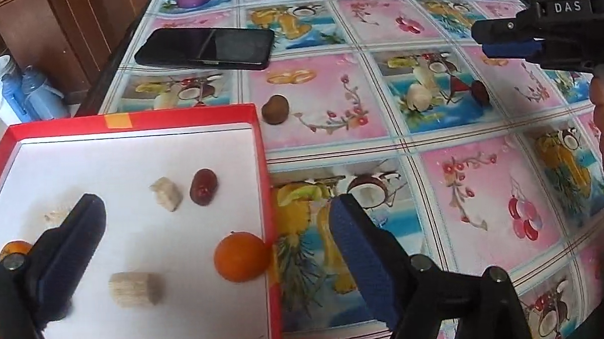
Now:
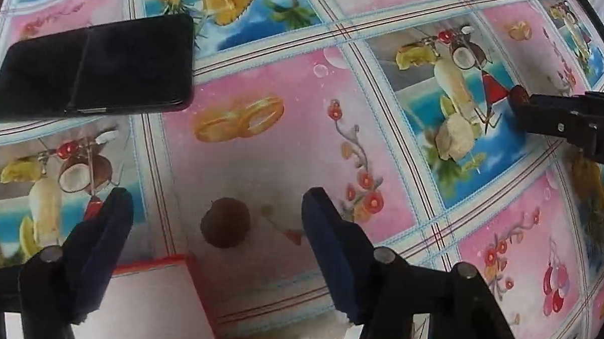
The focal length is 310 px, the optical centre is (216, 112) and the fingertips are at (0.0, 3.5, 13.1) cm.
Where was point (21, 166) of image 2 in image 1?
[153, 86]
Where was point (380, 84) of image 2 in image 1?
[375, 72]
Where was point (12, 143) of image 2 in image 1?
[148, 75]
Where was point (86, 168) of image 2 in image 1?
[198, 89]
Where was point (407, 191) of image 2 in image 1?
[383, 119]
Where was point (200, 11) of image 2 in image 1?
[279, 32]
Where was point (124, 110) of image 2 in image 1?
[229, 65]
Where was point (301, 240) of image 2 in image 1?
[316, 130]
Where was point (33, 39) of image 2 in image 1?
[173, 28]
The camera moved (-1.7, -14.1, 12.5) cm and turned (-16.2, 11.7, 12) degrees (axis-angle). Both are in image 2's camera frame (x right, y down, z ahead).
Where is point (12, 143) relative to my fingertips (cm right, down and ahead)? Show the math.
Same point in image 1: (148, 75)
Lens distortion: significant, but it mostly cancels in the depth
With the camera's turn undone = (148, 75) rotated by (16.2, -11.7, -12) degrees = (52, -1)
Disparity in y = -1 - 143 = -144 px
Pixels from centre = -1 - 112 = -113 px
Depth = (focal length × move down - pixels from centre × move ahead) / disparity = (310 × (-14.1) - (-113) × 12.5) / (-144) = (-4371 - (-1412.5)) / (-144) = -2958.5 / (-144) = 20.5 cm
Right of the camera ≈ -16.1 cm
Down from the camera ≈ 2.5 cm
From the fingertips = (right, down, depth) - fingertips = (-16.1, 2.5, 20.5) - (0.0, 3.5, 13.1) = (-16.1, -1.0, 7.4) cm
Between the fingers? no
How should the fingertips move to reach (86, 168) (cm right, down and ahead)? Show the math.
Same point in image 1: (198, 89)
Lens distortion: small
With the camera's turn undone = (198, 89) rotated by (16.2, -11.7, -12) degrees = (115, 6)
Disparity in y = 6 - 168 = -162 px
Pixels from centre = 6 - 112 = -106 px
Depth = (focal length × move down - pixels from centre × move ahead) / disparity = (310 × (-14.1) - (-106) × 12.5) / (-162) = (-4371 - (-1325)) / (-162) = -3046 / (-162) = 18.8 cm
Right of the camera ≈ -8.5 cm
Down from the camera ≈ 3.7 cm
From the fingertips = (right, down, depth) - fingertips = (-8.5, 3.7, 18.8) - (0.0, 3.5, 13.1) = (-8.5, 0.2, 5.7) cm
Between the fingers? no
